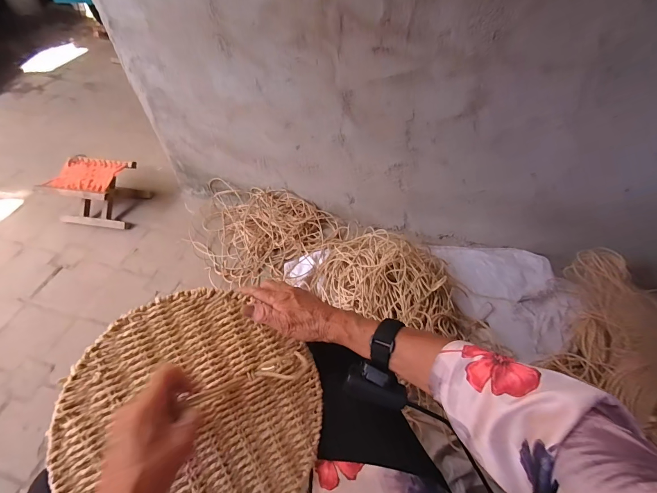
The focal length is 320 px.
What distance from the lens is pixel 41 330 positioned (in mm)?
1051

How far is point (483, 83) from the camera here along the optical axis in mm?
831

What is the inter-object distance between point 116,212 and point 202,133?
53.5cm

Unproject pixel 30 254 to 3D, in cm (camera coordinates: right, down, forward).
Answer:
(-115.9, 3.1, 125.6)

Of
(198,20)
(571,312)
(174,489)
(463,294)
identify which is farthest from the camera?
(463,294)

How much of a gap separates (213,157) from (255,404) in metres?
1.08

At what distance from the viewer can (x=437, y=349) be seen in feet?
1.13

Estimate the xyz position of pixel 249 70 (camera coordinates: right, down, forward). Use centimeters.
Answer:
(-23.1, -51.5, 95.5)

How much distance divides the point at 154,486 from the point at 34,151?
2050mm

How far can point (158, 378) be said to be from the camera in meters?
0.30

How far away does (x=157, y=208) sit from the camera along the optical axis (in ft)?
4.59

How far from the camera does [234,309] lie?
1.381ft

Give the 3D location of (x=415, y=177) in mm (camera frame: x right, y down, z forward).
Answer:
(298, -237, 1114)

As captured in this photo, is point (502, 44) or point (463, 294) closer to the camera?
point (502, 44)

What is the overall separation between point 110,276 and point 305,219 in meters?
0.75

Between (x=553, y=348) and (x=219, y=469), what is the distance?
0.97 m

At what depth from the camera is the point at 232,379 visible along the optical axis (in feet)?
1.28

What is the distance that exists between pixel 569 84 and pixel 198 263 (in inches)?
48.64

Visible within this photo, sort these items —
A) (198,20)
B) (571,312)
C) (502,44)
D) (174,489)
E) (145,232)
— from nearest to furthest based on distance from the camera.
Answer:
(174,489) → (502,44) → (198,20) → (571,312) → (145,232)

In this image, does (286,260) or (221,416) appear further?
(286,260)

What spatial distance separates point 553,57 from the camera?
0.74m

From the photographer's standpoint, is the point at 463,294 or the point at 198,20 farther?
the point at 463,294

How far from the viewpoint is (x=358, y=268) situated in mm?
1054
